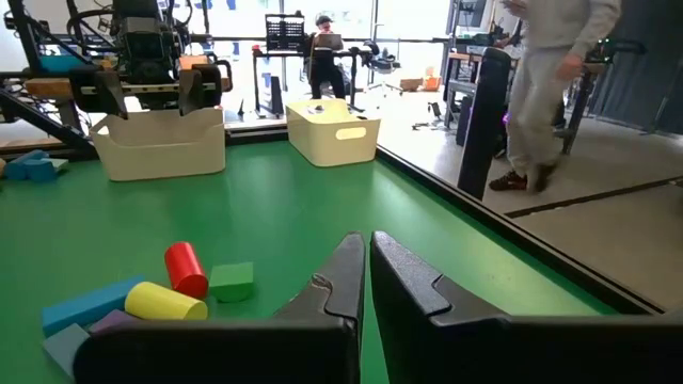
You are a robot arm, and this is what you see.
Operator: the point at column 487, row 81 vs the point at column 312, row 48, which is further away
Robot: The point at column 312, row 48
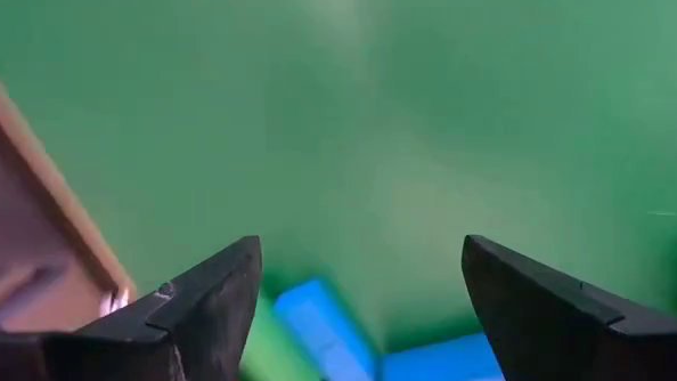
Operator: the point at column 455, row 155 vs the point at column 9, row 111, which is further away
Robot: The point at column 9, row 111
